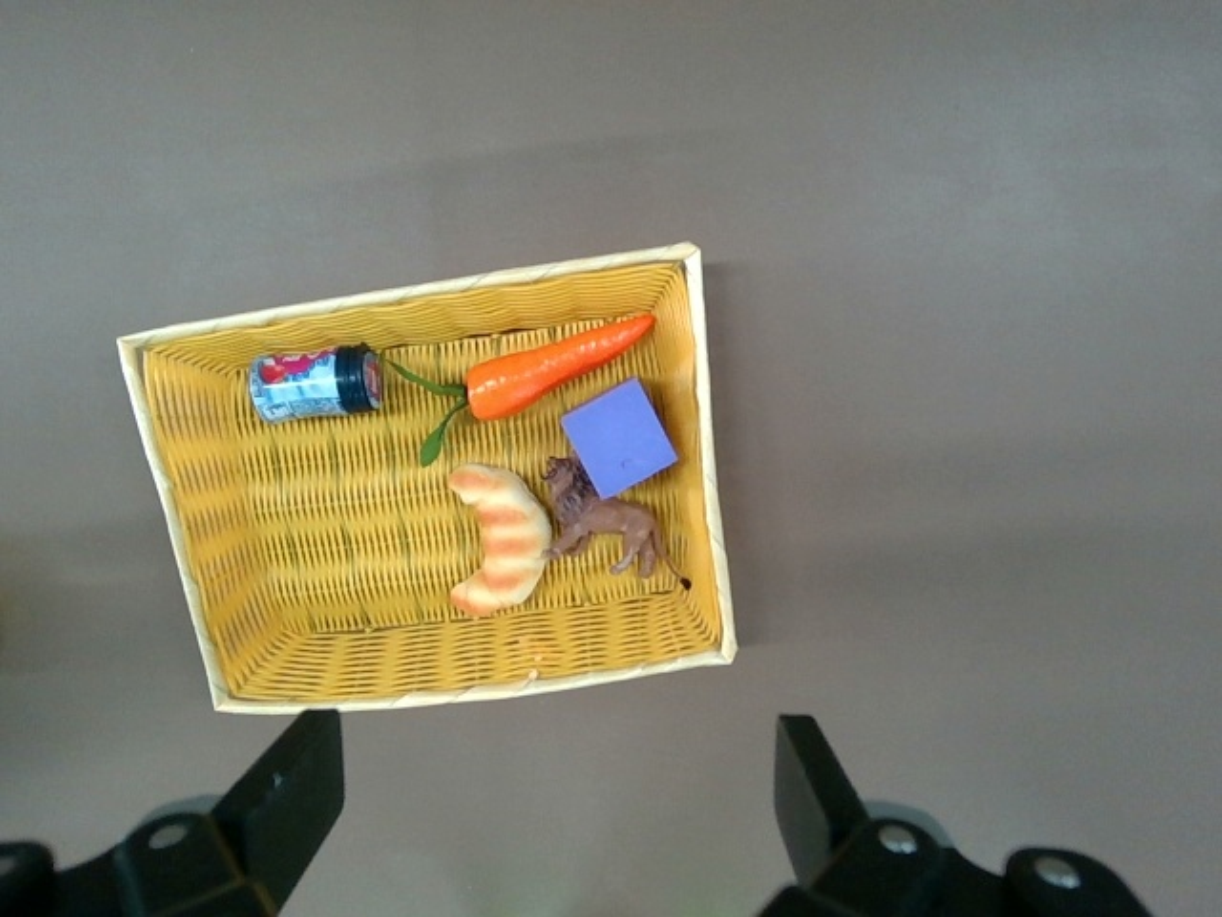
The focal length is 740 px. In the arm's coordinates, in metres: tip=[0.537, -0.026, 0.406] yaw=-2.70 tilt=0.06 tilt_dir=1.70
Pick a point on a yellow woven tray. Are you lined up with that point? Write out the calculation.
Yellow woven tray: pixel (430, 679)
Spot straight below the gripper: (604, 461)
Gap right in the image ≈ -0.131 m
Gap up in the image ≈ -0.164 m
Image right, in the arm's axes = (cos(yaw), sin(yaw)) = (cos(-2.70), sin(-2.70)) = (-0.904, -0.427)
Image up, in the arm's axes = (-sin(yaw), cos(yaw)) = (0.427, -0.904)
Move = gap right × image right + gap up × image up = -0.131 × (-0.904, -0.427) + (-0.164) × (0.427, -0.904) = (0.048, 0.204) m
Target = tip + move = (0.537, -0.026) + (0.048, 0.204) = (0.585, 0.178) m
Length of the move = √(0.048² + 0.204²) = 0.210 m
Lined up (within 0.02 m)? 0.210 ≥ 0.02, so no
